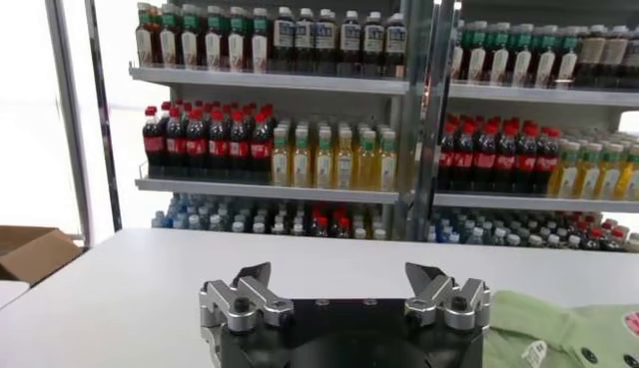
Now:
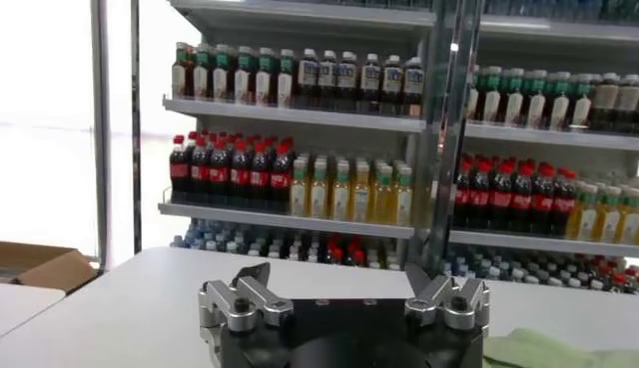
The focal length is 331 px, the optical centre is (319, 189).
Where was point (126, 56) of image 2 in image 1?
[86, 19]
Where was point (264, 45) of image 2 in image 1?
[234, 4]
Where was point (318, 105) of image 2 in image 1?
[296, 69]
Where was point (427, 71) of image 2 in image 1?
[410, 28]
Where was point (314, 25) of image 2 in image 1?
out of view
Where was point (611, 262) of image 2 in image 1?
[589, 217]
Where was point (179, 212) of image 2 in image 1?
[157, 187]
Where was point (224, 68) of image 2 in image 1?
[193, 31]
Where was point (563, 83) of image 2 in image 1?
[550, 37]
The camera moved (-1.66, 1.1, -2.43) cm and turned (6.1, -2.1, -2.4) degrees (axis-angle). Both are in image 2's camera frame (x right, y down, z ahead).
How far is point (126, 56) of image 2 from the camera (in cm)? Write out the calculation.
Match in image 1: (86, 19)
Lens distortion: small
With the camera's turn undone = (86, 19) rotated by (-6.1, 2.1, 2.4) degrees = (120, 56)
Disparity in x = 120 - 126 = -6 px, too small to triangulate
Estimated depth ≈ 170.1 cm
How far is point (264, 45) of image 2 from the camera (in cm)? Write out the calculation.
Match in image 1: (234, 4)
Lens distortion: small
With the camera's turn undone = (234, 4) rotated by (-6.1, 2.1, 2.4) degrees = (257, 46)
Disparity in x = 257 - 264 = -7 px, too small to triangulate
Estimated depth ≈ 139.4 cm
